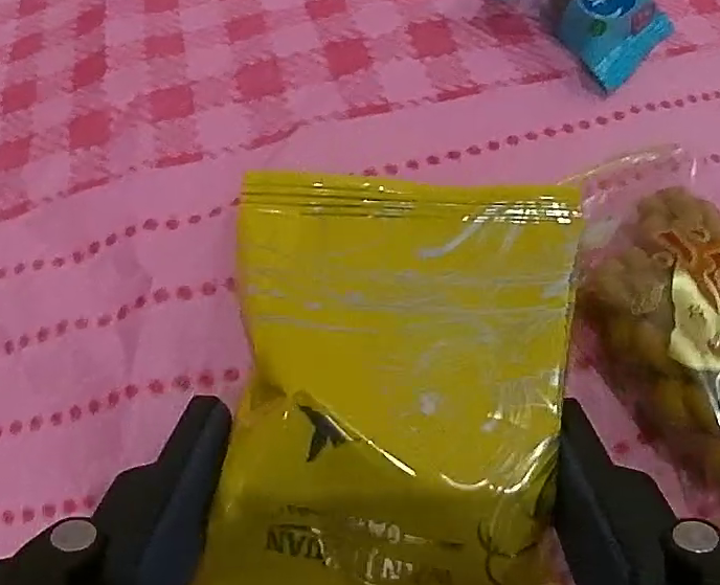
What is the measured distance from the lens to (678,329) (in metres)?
0.114

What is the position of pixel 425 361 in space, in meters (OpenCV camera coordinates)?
(0.011, 0.012, 0.106)

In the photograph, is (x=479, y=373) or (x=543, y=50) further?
(x=543, y=50)

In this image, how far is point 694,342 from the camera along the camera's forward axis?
0.112 metres

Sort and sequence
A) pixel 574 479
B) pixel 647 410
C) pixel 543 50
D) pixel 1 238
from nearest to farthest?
pixel 574 479 < pixel 647 410 < pixel 1 238 < pixel 543 50

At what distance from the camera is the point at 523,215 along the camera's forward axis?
0.117 m

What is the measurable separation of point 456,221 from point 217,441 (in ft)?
0.191

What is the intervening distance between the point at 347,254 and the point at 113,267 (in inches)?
2.51

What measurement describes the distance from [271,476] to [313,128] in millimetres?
96

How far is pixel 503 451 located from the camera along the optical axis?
0.098 meters

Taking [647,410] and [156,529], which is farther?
[647,410]

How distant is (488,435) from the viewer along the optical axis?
99 mm

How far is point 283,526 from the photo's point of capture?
0.100m

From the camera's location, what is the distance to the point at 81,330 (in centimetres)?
14.0

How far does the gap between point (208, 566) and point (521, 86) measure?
5.59 inches

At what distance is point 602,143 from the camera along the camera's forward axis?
15.7 cm

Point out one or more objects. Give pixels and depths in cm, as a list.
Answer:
- pink checked tablecloth [129,119]: 16.7 cm
- yellow snack bag [401,370]: 10.6 cm

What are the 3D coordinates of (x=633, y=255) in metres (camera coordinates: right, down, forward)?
(0.058, -0.007, 0.128)
